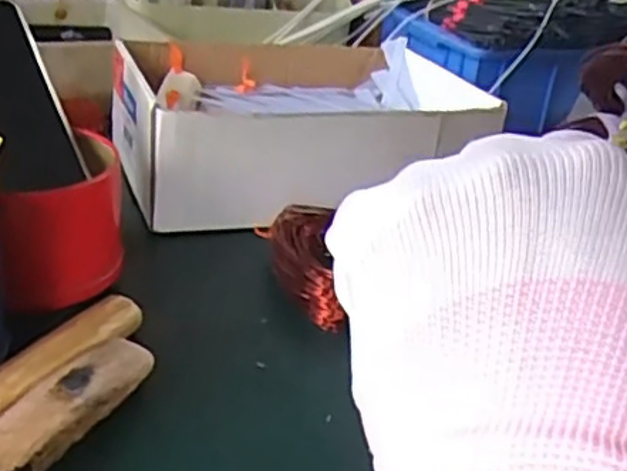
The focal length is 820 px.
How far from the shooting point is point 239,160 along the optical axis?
0.493m

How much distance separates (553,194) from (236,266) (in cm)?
32.3

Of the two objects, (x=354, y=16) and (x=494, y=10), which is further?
(x=354, y=16)

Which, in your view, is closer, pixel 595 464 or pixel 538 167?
pixel 595 464

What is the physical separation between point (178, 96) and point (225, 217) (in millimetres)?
143

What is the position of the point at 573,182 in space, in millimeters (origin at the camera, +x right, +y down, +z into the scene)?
(62, -13, 194)

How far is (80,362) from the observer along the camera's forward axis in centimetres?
34.7

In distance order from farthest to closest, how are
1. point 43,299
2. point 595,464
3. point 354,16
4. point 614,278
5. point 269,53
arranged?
point 354,16, point 269,53, point 43,299, point 614,278, point 595,464

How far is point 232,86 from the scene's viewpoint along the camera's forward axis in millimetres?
651

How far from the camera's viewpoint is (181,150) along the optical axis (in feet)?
1.569

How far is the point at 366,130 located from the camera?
50.8cm

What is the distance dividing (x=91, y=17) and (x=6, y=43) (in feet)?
1.197

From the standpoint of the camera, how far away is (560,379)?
0.177 metres

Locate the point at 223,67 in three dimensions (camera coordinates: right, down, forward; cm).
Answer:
(-7.1, -13.4, 65.0)

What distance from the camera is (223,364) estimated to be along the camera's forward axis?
401mm

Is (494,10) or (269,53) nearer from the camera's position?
(269,53)

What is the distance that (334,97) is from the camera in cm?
65.8

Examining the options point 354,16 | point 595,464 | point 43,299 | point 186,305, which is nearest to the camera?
point 595,464

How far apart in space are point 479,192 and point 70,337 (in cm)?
23.1

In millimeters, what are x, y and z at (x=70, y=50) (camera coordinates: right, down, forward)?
(-191, -145, 642)

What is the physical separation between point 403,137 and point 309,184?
0.068 metres

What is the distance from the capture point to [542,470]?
16.6 centimetres

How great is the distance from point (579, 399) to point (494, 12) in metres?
0.642
